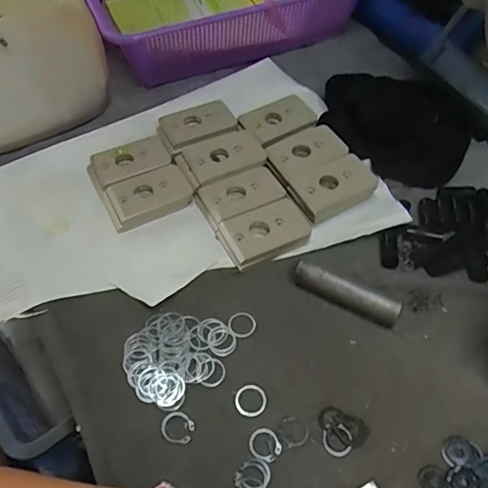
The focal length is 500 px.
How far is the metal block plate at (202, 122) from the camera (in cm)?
54.8
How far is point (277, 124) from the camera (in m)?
0.546
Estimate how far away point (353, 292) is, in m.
0.424
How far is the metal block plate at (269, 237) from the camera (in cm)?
47.6
